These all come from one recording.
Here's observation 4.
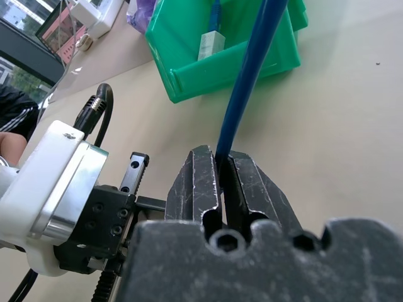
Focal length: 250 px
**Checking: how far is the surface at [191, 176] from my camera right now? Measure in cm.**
about 7.7 cm

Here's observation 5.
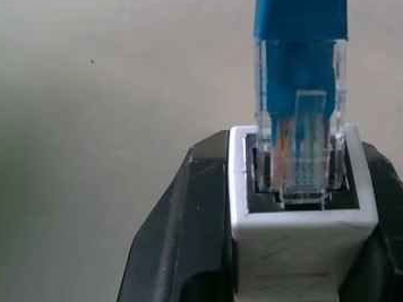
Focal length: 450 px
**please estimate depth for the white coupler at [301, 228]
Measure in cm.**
about 6.4 cm

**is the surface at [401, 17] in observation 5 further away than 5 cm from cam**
yes

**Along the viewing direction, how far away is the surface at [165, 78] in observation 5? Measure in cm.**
about 11.4 cm

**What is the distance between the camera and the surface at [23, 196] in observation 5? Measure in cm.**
about 10.0 cm

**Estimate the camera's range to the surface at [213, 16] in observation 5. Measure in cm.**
about 12.3 cm

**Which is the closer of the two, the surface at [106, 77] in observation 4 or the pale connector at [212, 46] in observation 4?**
the pale connector at [212, 46] in observation 4

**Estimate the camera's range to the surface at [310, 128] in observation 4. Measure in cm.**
about 17.3 cm

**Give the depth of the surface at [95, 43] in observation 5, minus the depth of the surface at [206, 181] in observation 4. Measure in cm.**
4.5 cm

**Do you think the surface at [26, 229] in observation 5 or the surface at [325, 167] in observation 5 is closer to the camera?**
the surface at [325, 167] in observation 5

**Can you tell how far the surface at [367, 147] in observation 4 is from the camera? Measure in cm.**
about 14.5 cm

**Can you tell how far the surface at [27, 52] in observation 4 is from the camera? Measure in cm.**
about 112.5 cm

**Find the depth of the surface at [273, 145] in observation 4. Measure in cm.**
about 18.5 cm

